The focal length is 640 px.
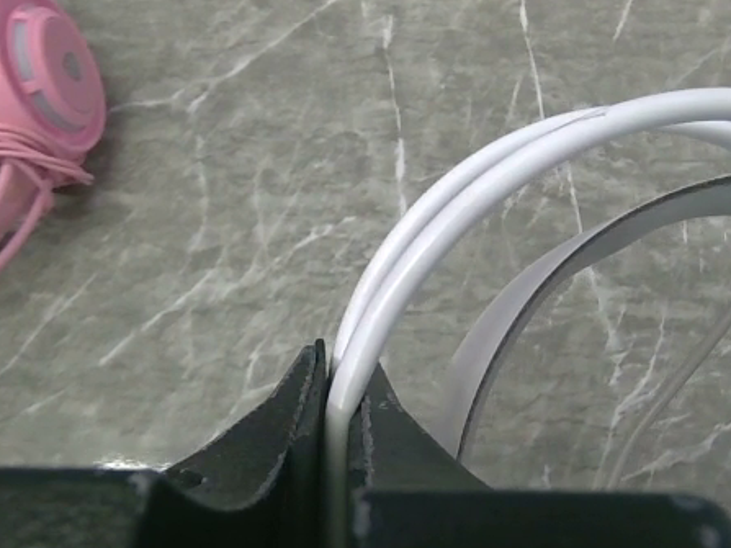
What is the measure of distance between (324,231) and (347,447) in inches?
12.21

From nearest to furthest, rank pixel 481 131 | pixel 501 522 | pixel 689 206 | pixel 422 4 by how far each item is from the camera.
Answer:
pixel 501 522 → pixel 689 206 → pixel 481 131 → pixel 422 4

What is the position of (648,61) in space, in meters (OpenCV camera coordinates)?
(0.199, -0.150, 0.449)

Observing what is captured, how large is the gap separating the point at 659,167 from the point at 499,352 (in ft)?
1.08

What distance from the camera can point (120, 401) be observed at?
0.35 meters

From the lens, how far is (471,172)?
0.13m

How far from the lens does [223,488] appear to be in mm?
69

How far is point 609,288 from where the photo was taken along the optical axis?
0.38 meters

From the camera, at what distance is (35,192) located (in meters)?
0.36

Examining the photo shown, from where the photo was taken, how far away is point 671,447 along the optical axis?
1.098ft

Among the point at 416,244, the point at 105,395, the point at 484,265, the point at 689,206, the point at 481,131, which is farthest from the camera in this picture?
the point at 481,131

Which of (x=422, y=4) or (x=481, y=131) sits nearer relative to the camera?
(x=481, y=131)

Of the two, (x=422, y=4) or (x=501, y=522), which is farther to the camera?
(x=422, y=4)

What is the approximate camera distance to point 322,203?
40.0cm

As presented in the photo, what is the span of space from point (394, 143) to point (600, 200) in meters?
0.14

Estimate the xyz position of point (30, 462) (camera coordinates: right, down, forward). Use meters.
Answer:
(-0.176, 0.099, 0.333)

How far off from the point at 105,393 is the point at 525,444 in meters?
0.23

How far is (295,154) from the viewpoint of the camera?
41.6 cm

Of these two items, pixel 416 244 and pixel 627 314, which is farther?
pixel 627 314

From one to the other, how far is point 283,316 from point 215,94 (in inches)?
6.75

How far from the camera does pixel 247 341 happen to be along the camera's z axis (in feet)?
1.19

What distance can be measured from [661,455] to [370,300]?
277 mm

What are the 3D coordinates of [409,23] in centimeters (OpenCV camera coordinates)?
(3.2, -18.1, 46.5)
